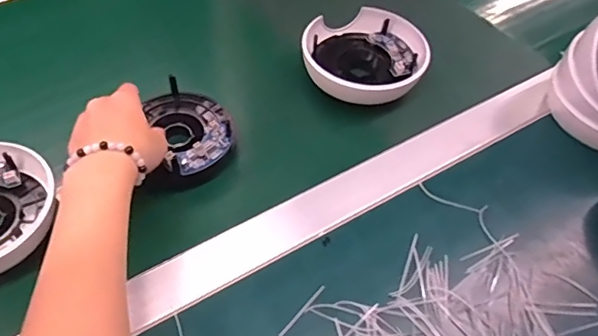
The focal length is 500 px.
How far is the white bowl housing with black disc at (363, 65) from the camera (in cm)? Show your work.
Edges: (301, 56), (431, 56)
Real span ≈ 12.5 cm
Apparent span = 431 - 301 = 130 px
Distance from the camera = focal length × real span / apparent span = 500 × 12.5 / 130 = 48.1 cm
